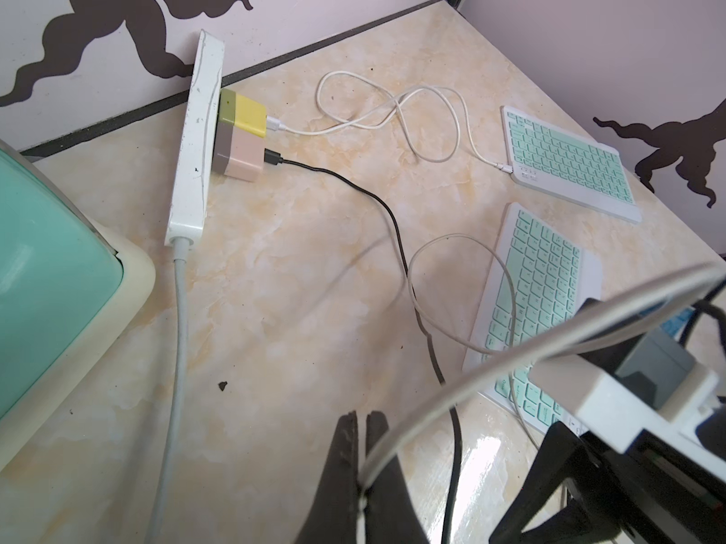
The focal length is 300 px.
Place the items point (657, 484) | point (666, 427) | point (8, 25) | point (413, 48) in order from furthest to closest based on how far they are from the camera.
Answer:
point (413, 48) > point (8, 25) > point (657, 484) > point (666, 427)

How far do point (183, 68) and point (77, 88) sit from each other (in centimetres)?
10.2

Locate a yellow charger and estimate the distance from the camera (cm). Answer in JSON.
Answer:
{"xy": [248, 115], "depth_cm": 30.1}

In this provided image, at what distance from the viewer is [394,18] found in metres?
0.514

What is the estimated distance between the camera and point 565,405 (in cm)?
12.7

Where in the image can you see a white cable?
(414, 429)

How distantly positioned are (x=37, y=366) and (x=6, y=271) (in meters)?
0.070

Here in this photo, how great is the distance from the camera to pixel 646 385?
0.117 metres

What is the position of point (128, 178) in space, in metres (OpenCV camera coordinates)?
(-0.213, -0.080, 0.268)

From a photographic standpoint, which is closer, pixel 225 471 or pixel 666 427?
pixel 666 427

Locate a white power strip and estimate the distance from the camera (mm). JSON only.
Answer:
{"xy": [195, 142], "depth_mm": 259}

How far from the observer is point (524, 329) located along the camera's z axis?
13.70 inches

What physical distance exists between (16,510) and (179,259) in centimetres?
16.4

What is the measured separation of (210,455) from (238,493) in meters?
0.031

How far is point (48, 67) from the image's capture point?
0.812 feet

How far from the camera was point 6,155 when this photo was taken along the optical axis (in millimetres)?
114

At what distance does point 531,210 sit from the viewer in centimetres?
43.3

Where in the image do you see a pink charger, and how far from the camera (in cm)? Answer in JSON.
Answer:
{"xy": [237, 158], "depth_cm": 28.1}

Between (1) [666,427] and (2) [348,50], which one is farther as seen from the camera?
(2) [348,50]

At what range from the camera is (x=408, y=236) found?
0.348 m

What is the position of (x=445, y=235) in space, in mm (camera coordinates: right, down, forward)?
(99, -42, 366)
